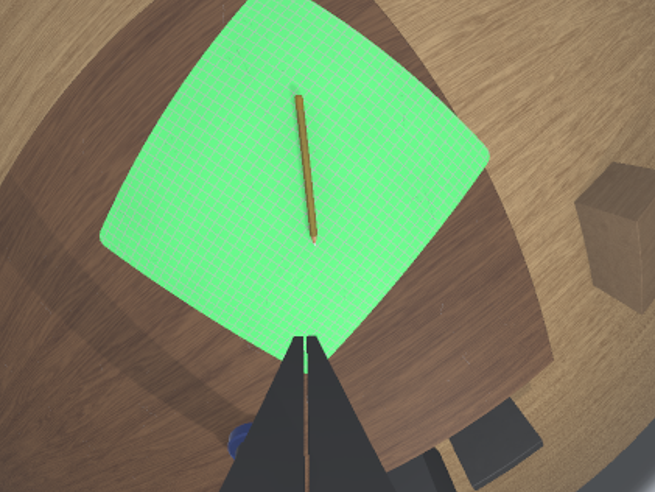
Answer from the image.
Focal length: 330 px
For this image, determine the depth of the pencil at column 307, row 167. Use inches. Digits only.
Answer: 11.8
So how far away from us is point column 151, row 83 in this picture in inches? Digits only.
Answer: 10.3
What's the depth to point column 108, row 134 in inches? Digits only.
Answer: 10.6
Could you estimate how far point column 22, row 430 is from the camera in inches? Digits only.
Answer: 14.5
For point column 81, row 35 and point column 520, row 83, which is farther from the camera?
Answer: point column 520, row 83
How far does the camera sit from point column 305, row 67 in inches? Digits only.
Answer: 11.0
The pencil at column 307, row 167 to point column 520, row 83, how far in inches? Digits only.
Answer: 45.5
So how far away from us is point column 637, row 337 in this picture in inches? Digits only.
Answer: 60.2
